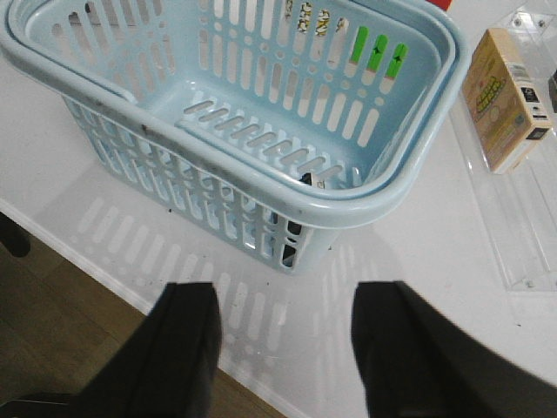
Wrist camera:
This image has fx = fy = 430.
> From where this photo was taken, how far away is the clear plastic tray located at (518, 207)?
0.483 m.
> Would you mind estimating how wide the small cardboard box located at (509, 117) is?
0.085 m.
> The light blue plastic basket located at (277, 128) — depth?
0.501 m.
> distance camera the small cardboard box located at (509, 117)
0.466 m.
